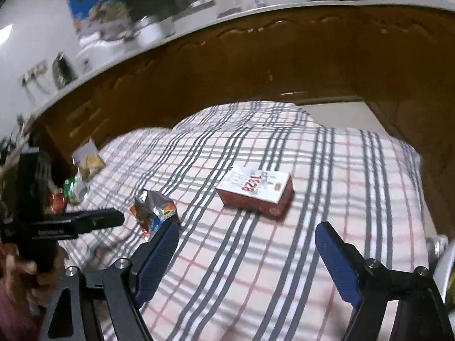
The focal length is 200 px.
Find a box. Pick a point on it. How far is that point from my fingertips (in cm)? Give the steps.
Where the fingertips would meet: at (247, 224), depth: about 12.9 cm
Box: at (263, 191), depth: about 22.2 cm
Ahead = object depth - fingertip depth = 22.2 - 12.9 = 9.3 cm
Right of the fingertips: about 1.9 cm
Down from the fingertips: about -1.2 cm
Distance = sqrt(ahead^2 + right^2 + down^2) = sqrt(9.3^2 + 1.9^2 + (-1.2)^2) = 9.6 cm
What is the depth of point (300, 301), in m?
0.147
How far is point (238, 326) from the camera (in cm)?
14.1
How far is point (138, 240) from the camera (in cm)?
24.9
